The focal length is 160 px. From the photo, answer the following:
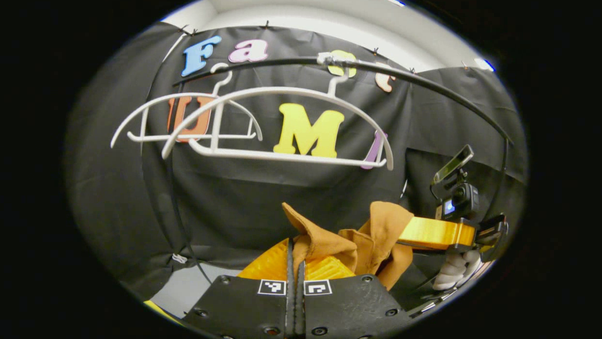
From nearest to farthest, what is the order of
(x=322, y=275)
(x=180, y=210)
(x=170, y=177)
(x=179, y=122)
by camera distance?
(x=322, y=275) → (x=170, y=177) → (x=179, y=122) → (x=180, y=210)

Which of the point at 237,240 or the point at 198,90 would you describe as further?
the point at 237,240

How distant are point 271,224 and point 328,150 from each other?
1.934ft

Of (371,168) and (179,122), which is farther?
(371,168)

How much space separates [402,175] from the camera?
0.842 metres

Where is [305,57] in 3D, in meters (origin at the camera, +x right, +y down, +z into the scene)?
(0.007, -0.192, 0.177)

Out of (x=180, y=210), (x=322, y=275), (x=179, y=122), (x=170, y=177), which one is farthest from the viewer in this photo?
(x=180, y=210)

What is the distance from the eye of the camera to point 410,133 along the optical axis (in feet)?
2.517

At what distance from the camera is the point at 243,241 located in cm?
89.9

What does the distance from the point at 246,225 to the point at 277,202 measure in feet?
0.884

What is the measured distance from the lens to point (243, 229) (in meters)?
0.859

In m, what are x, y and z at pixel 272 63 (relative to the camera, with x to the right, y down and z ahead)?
(-0.047, -0.198, 0.197)

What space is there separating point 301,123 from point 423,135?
701 millimetres

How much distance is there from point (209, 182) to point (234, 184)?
14.0 cm

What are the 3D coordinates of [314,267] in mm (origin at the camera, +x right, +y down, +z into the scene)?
(9, 78, 89)

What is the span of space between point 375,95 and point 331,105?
27.7 centimetres

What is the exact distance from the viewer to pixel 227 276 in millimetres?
64

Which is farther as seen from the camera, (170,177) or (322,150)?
(322,150)

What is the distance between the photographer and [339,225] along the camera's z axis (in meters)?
0.977

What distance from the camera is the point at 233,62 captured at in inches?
23.11

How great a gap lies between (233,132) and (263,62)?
1.843 feet

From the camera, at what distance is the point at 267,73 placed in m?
0.639

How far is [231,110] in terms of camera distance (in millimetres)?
657
